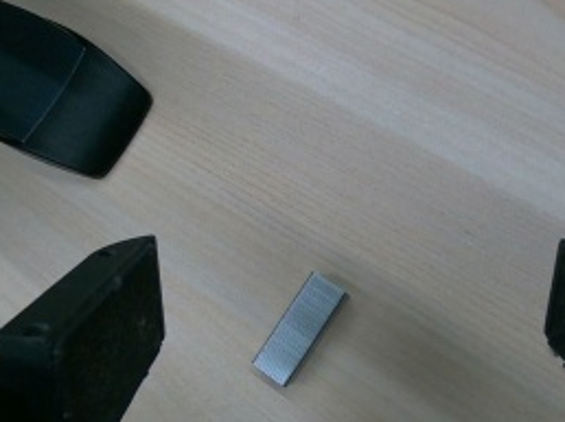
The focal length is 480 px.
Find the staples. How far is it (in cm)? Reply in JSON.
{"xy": [303, 331], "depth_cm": 14.3}
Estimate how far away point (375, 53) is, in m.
0.169
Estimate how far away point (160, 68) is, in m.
0.183
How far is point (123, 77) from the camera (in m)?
0.173
